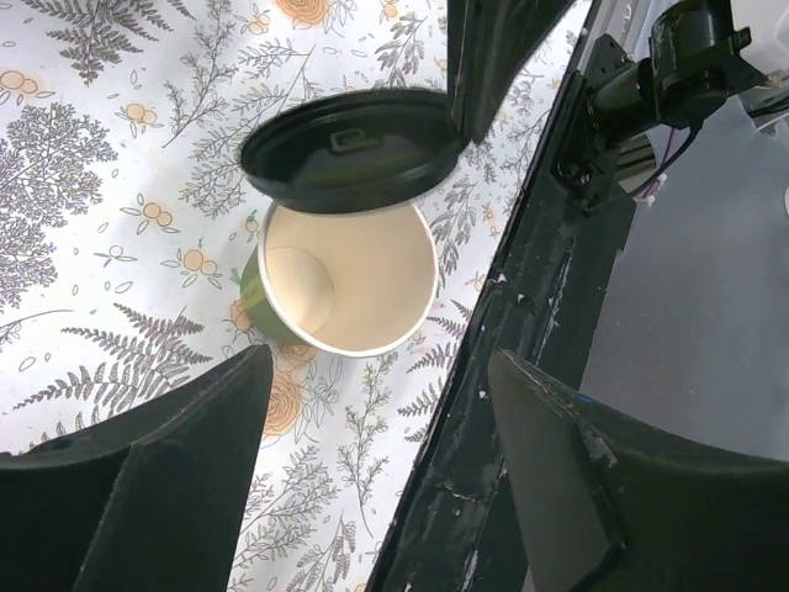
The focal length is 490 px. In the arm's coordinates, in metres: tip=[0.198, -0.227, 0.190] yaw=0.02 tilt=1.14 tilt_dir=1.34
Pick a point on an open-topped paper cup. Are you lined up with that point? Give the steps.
Open-topped paper cup: at (343, 284)
Where the gripper would land if it went straight down: (250, 378)
Offset right in the picture ≈ 0.044 m
Offset up in the picture ≈ 0.057 m
Picture right, in the arm's axes = (cos(yaw), sin(yaw)) = (cos(0.02), sin(0.02)) = (1.000, 0.020)
Picture up, in the arm's axes = (-sin(yaw), cos(yaw)) = (-0.020, 1.000)
Move = offset right · picture right + offset up · picture up = 0.044 · (1.000, 0.020) + 0.057 · (-0.020, 1.000) = (0.043, 0.058) m
Target = tip + move = (0.198, -0.227) + (0.043, 0.058) = (0.241, -0.169) m
Distance to move = √(0.043² + 0.058²) = 0.072 m
Lined up (within 0.02 m)? 0.072 ≥ 0.02, so no
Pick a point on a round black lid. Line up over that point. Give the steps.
Round black lid: at (363, 151)
Where the gripper would land if it went straight down: (250, 378)
Offset right in the picture ≈ -0.006 m (measured parallel to the ground, though from here the point appears right of the landing spot)
Offset up in the picture ≈ 0.070 m
Picture right, in the arm's axes = (cos(yaw), sin(yaw)) = (cos(0.02), sin(0.02)) = (1.000, 0.020)
Picture up, in the arm's axes = (-sin(yaw), cos(yaw)) = (-0.020, 1.000)
Move = offset right · picture right + offset up · picture up = -0.006 · (1.000, 0.020) + 0.070 · (-0.020, 1.000) = (-0.007, 0.070) m
Target = tip + move = (0.198, -0.227) + (-0.007, 0.070) = (0.191, -0.157) m
Distance to move = √((-0.007)² + 0.070²) = 0.070 m
Lined up before moving (within 0.02 m)? 0.070 ≥ 0.02, so no
